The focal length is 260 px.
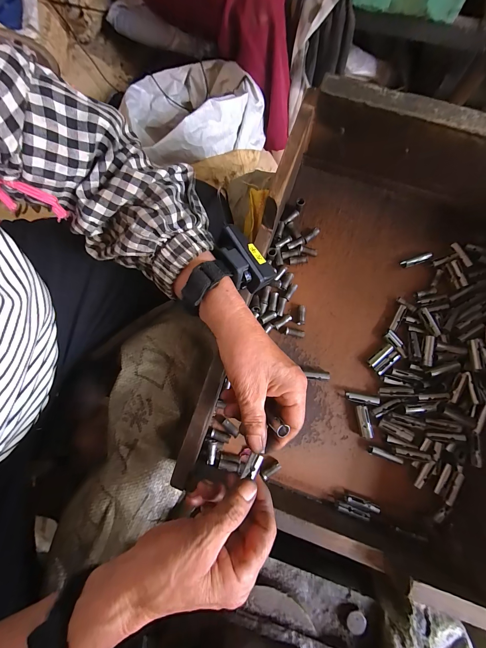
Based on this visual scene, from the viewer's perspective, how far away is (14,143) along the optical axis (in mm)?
186

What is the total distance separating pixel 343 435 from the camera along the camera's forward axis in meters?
0.318

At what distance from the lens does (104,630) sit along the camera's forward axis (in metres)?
0.171

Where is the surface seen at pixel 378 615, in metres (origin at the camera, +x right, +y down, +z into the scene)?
(0.132, 0.285, 0.252)

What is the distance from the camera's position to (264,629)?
0.776 ft

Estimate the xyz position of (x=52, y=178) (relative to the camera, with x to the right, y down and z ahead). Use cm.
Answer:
(-16.0, -12.3, 21.7)

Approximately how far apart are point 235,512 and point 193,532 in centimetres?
3.3

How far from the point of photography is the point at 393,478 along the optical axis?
1.004 feet

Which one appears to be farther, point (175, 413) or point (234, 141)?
point (234, 141)

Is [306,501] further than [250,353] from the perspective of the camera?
Yes

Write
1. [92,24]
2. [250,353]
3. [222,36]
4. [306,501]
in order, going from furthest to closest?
[92,24]
[222,36]
[306,501]
[250,353]

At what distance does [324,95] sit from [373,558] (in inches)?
18.54

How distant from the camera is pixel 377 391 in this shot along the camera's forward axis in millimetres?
319

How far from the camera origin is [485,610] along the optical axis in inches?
8.52

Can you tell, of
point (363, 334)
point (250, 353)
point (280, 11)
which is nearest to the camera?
point (250, 353)

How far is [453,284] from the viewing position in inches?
13.21

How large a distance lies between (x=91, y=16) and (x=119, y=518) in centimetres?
118.7

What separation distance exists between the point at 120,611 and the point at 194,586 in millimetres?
52

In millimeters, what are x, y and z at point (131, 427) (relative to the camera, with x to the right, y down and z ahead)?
(-139, 129, 323)

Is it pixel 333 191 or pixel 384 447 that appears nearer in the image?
pixel 384 447

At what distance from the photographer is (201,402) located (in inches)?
10.99

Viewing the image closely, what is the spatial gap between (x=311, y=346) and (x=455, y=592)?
0.822 feet

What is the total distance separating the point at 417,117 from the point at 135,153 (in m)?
0.291
